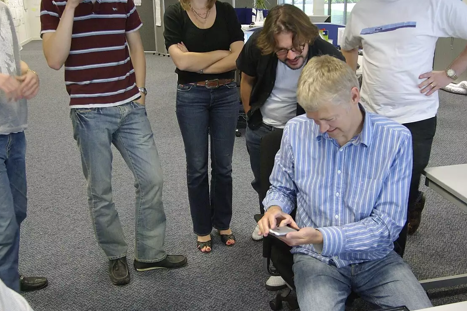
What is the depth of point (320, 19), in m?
7.207
